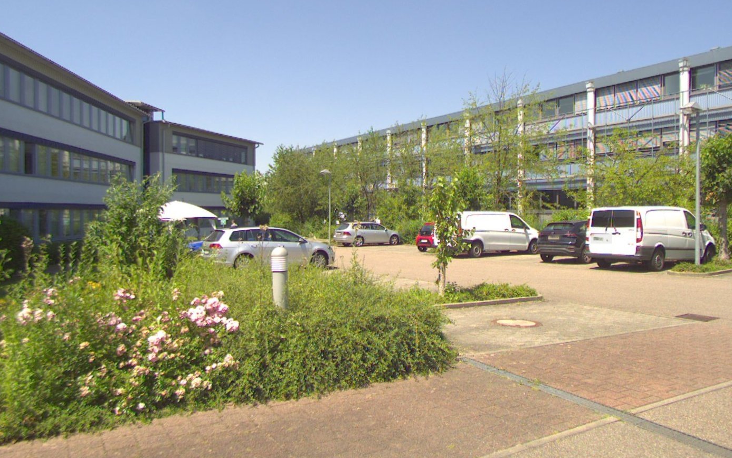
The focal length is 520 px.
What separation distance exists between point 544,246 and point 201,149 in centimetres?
3881

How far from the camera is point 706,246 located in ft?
55.6

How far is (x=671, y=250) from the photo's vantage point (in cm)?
1574

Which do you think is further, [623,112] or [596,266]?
[623,112]

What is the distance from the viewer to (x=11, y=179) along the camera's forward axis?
24.0 m

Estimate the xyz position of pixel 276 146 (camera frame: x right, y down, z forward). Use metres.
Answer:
(-8.19, -7.34, 47.86)

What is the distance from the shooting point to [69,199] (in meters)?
29.6

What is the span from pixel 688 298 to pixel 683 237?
675 centimetres

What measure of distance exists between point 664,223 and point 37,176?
27659 mm

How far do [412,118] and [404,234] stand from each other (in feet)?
43.5

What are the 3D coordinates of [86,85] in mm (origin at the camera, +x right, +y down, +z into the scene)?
(-17012, -8399, 31483)

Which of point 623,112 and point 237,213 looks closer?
point 237,213

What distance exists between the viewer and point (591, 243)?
1612 cm

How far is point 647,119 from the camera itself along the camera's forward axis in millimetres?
31996

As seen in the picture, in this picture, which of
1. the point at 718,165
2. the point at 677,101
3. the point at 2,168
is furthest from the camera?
the point at 677,101

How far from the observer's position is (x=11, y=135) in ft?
79.3

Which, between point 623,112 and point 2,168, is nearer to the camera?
point 2,168

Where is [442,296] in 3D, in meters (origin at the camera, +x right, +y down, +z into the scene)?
(1.39, 1.17, 9.55)

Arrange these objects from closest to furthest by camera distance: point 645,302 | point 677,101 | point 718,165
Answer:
point 645,302 → point 718,165 → point 677,101

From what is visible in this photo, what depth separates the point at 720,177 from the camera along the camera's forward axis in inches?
607

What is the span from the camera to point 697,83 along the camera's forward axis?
32840 millimetres

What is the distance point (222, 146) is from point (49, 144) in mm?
25446

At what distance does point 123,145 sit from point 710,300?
122 ft
